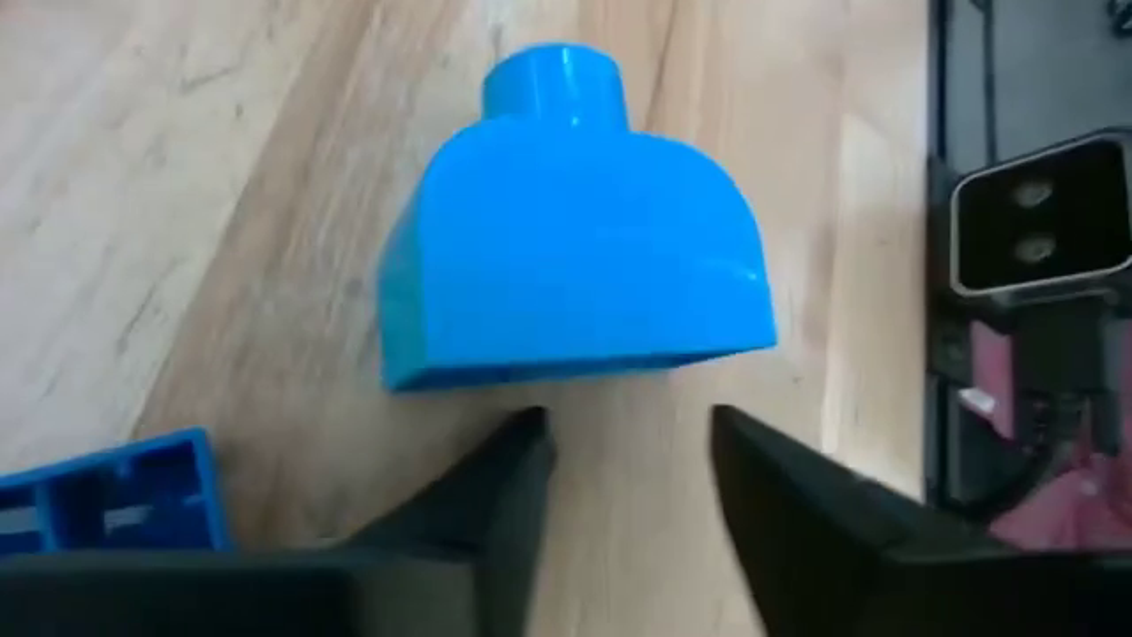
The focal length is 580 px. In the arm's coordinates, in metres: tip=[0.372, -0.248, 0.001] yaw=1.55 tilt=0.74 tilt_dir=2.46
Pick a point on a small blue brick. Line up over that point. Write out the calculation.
Small blue brick: at (572, 266)
Spot straight below the gripper: (615, 424)
Error right in the image ~ -0.030 m
Error up in the image ~ 0.016 m
Image right, in the arm's axes = (cos(yaw), sin(yaw)) = (cos(1.55), sin(1.55)) = (0.021, 1.000)
Image up, in the arm's axes = (-sin(yaw), cos(yaw)) = (-1.000, 0.021)
Move = error right * image right + error up * image up = -0.030 * (0.021, 1.000) + 0.016 * (-1.000, 0.021) = (-0.017, -0.030) m
New position = tip + move = (0.372, -0.248) + (-0.017, -0.030) = (0.355, -0.278) m
Distance to move = sqrt((-0.017)**2 + (-0.030)**2) = 0.034 m
Lined up to begin with (within 0.02 m)? 0.034 >= 0.02, so no
